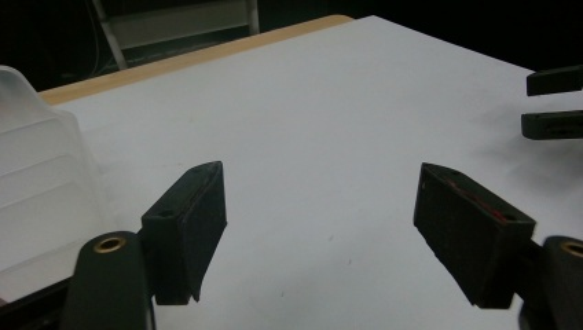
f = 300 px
The z-distance from the camera to the surface at column 407, row 187 is 31 cm.
